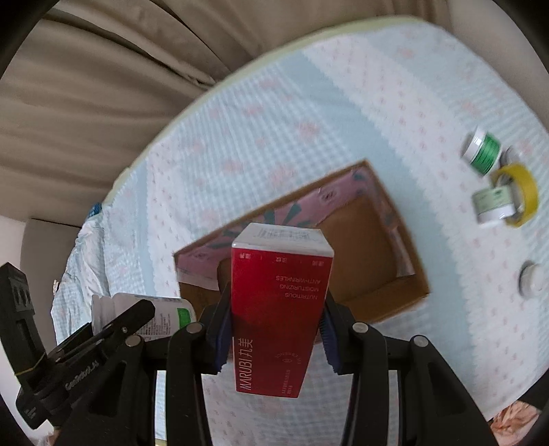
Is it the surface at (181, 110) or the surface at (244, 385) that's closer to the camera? surface at (244, 385)
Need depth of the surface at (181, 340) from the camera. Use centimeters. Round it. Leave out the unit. 7
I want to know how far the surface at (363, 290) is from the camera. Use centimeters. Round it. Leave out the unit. 27
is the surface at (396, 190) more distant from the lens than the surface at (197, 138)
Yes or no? No
